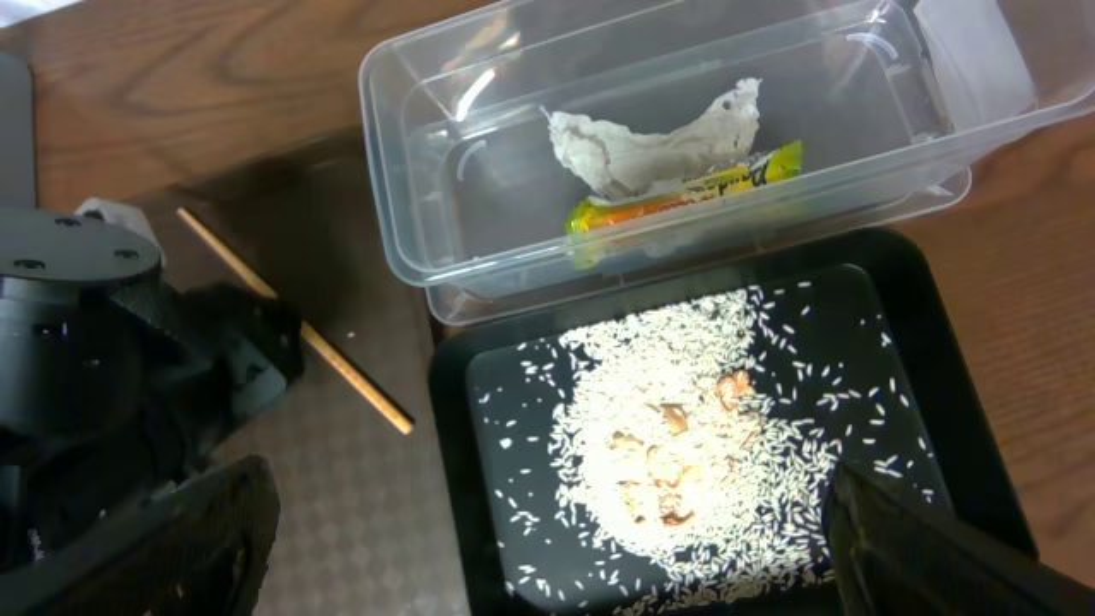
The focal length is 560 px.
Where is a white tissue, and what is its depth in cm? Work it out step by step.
Position in the image: (618, 159)
Edges: (559, 160), (758, 126)
Span in the image = sqrt((758 - 559)**2 + (160 - 126)**2) = 202 px
True span ~ 11.8 cm
Distance = focal length * true span / span in the image = 560 * 11.8 / 202 = 32.7 cm
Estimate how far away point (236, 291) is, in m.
0.268
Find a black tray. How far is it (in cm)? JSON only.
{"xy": [873, 259], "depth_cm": 31.3}
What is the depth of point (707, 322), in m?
0.332
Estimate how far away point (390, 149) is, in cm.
28.5
